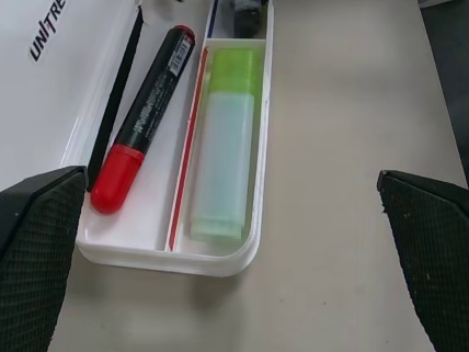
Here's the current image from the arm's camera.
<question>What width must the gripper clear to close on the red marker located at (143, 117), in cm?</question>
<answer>1.7 centimeters</answer>
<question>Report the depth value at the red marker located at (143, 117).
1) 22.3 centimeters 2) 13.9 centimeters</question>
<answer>1</answer>
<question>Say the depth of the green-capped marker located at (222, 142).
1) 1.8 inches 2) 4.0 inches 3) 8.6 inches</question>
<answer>3</answer>
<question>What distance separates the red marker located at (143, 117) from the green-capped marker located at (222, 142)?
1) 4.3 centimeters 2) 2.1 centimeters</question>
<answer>1</answer>
